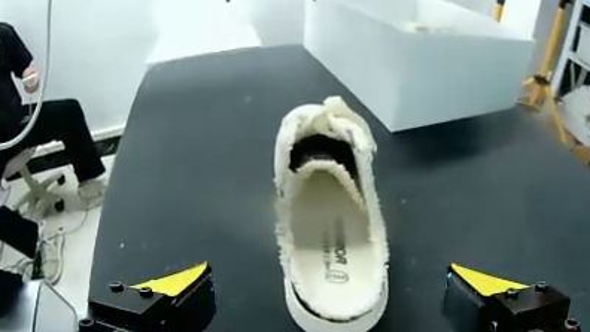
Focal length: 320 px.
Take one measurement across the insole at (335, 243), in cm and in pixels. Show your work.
Physical size ≈ 5.4 cm
Edge pixels: (294, 250), (368, 239)
Apparent size = sqrt((368 - 294)^2 + (250 - 239)^2) = 75 px
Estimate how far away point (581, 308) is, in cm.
21.0
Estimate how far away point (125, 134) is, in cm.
39.6
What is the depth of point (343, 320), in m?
0.178
